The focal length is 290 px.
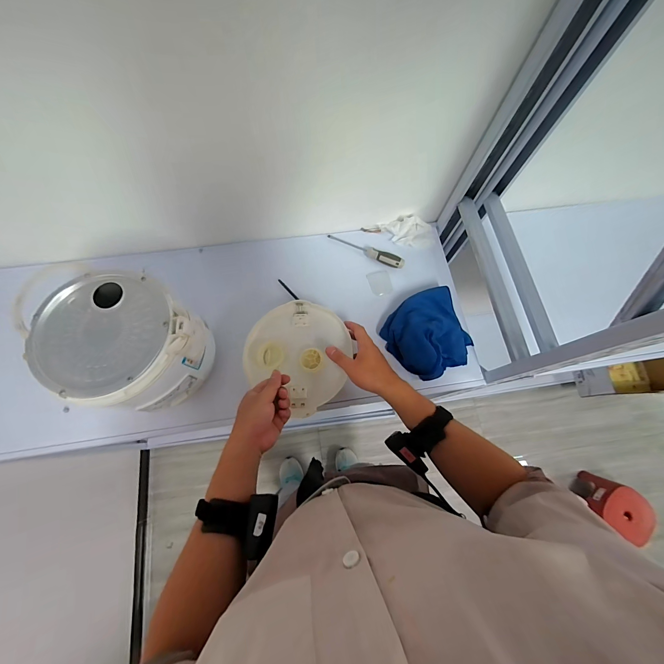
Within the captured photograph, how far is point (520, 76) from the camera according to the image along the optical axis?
430mm

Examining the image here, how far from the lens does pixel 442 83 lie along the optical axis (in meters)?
0.527

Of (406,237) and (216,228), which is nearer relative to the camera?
(406,237)

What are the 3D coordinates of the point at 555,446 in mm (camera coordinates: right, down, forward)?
(1206, 618, 1589)

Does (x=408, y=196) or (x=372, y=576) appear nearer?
(x=372, y=576)

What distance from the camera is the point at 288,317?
1.959 feet

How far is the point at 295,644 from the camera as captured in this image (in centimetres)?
19.9

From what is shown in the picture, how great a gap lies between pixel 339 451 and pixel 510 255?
114.1 centimetres

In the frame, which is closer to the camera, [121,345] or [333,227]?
[121,345]

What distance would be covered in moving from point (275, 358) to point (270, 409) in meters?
0.134

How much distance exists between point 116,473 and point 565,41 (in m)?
1.745

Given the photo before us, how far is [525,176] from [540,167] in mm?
35

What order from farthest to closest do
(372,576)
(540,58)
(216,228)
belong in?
(216,228), (540,58), (372,576)

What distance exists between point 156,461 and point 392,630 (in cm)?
160.7

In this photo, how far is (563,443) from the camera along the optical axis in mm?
1577

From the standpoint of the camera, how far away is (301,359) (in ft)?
1.837

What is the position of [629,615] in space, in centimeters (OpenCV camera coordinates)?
(18.7, 17.8, 18.5)

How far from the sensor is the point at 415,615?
193 millimetres

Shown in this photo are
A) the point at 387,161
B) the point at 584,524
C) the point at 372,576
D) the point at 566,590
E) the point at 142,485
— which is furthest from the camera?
the point at 142,485

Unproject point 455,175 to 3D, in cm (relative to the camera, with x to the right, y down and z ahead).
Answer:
(25.9, -32.8, 61.9)

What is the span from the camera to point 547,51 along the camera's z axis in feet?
1.273

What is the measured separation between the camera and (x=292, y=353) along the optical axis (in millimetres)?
572

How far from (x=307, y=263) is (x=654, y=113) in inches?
23.58
